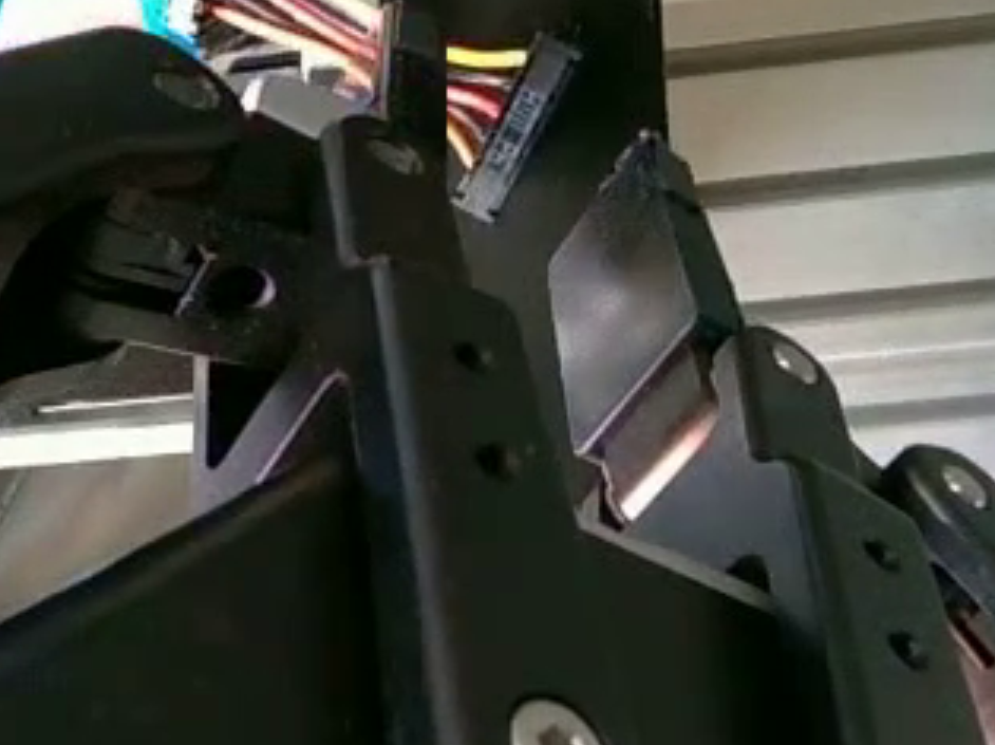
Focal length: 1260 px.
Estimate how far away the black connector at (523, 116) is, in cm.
15.9
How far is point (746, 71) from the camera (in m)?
0.345
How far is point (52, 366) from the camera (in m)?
0.103
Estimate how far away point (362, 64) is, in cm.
16.3
